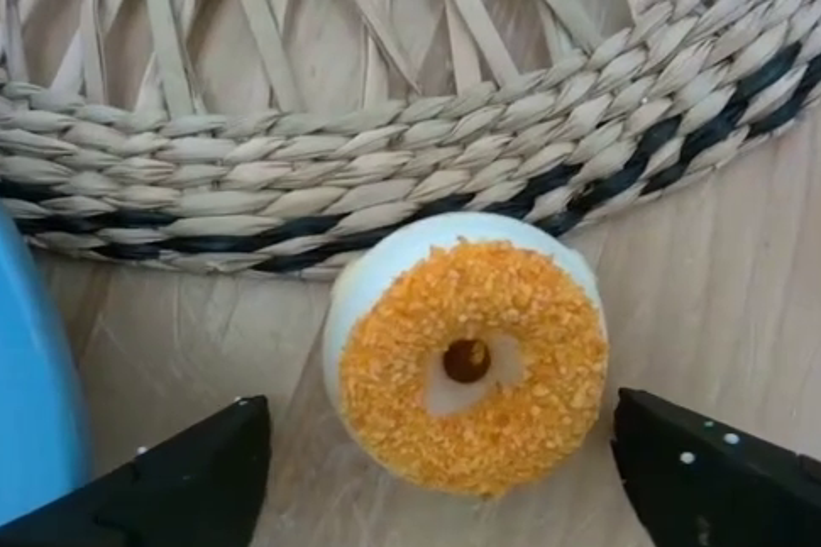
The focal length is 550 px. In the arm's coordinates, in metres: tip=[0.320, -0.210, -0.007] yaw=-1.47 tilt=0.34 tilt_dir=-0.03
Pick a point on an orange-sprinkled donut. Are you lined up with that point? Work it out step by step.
Orange-sprinkled donut: pixel (466, 368)
Spot straight below the gripper: (437, 406)
Offset right in the image ≈ 0.003 m
Offset up in the image ≈ 0.010 m
Image right, in the arm's axes = (cos(yaw), sin(yaw)) = (cos(-1.47), sin(-1.47)) = (0.101, -0.995)
Image up, in the arm's axes = (-sin(yaw), cos(yaw)) = (0.995, 0.101)
Move = offset right · image right + offset up · image up = 0.003 · (0.101, -0.995) + 0.010 · (0.995, 0.101) = (0.010, -0.002) m
Goal = tip + move = (0.320, -0.210) + (0.010, -0.002) = (0.330, -0.212) m
Length of the move = √(0.010² + (-0.002)²) = 0.010 m
Lined up (within 0.02 m)? 0.010 < 0.02, so yes
